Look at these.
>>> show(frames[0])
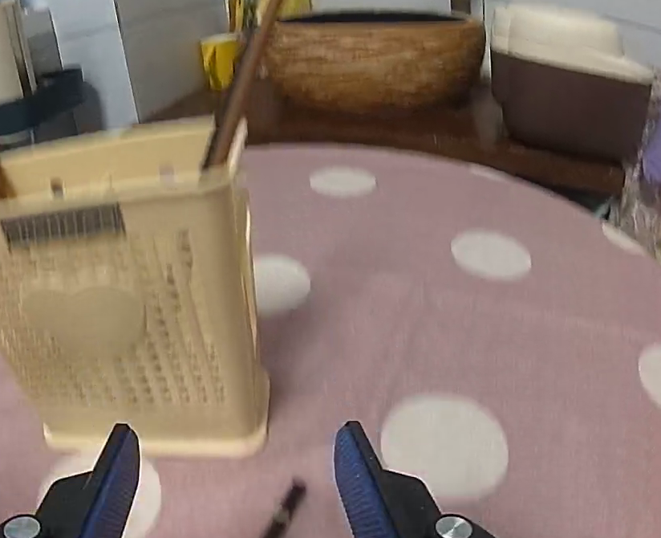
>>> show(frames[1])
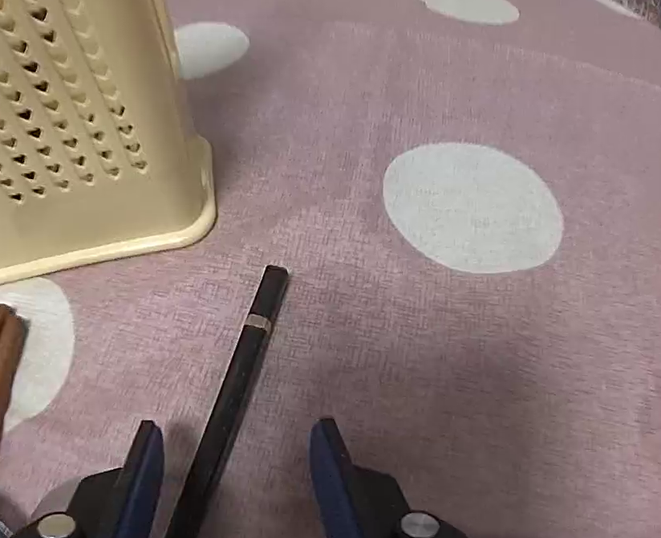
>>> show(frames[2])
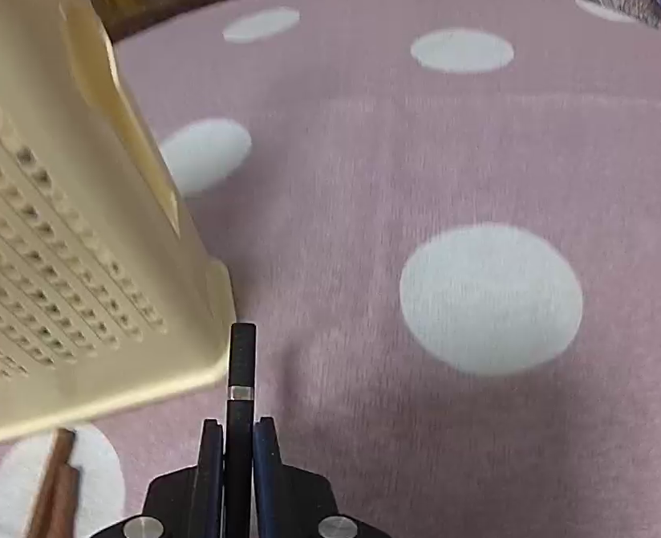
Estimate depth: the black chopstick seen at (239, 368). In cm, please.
The camera is 13.0 cm from the black chopstick seen at (239, 368).
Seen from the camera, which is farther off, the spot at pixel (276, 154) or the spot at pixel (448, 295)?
The spot at pixel (276, 154) is the more distant one.
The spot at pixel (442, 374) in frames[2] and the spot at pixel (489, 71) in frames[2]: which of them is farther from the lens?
The spot at pixel (489, 71) in frames[2] sits farther back.
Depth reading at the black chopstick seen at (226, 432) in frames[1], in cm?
The black chopstick seen at (226, 432) in frames[1] sits about 12.6 cm away.
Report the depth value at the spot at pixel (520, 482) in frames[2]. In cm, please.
13.2 cm, roughly.
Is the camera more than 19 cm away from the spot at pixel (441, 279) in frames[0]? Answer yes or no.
yes
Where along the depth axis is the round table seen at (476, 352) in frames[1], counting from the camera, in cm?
The depth is 14.4 cm.
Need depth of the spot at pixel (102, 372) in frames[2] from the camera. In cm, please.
The depth is 15.8 cm.
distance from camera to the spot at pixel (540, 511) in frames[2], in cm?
It's about 12.5 cm away.
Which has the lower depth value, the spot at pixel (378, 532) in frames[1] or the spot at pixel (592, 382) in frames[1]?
The spot at pixel (378, 532) in frames[1] is the nearer one.
